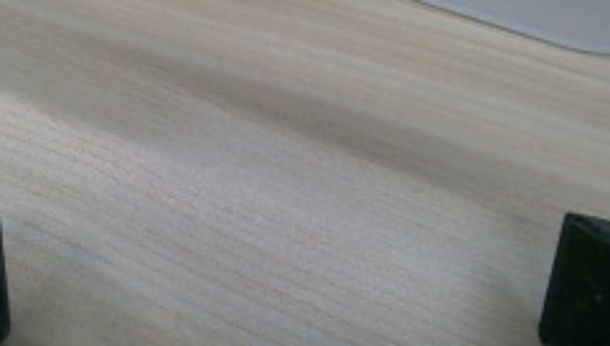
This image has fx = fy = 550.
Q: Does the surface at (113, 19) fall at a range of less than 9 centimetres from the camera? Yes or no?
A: No.
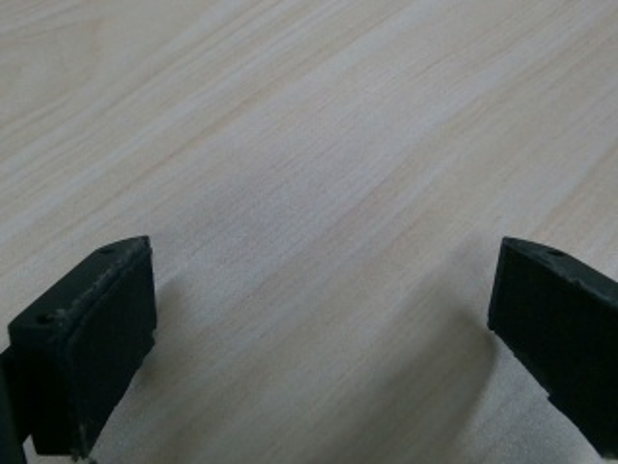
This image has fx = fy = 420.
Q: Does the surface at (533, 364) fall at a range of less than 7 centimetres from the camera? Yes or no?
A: No.
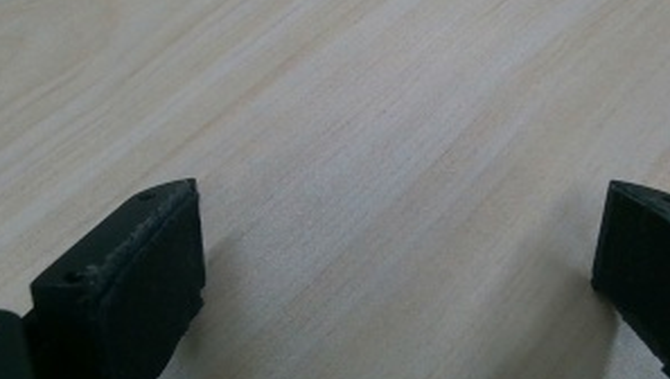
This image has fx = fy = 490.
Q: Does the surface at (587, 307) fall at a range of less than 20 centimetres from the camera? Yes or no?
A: Yes.
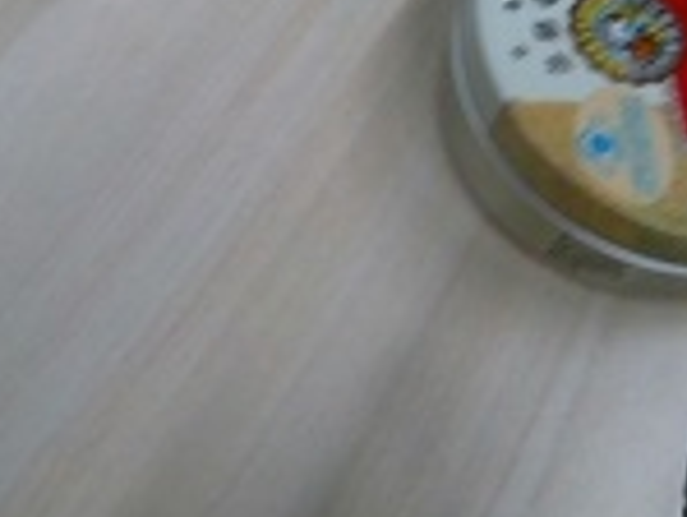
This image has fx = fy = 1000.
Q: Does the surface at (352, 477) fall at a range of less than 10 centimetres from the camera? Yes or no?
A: No.
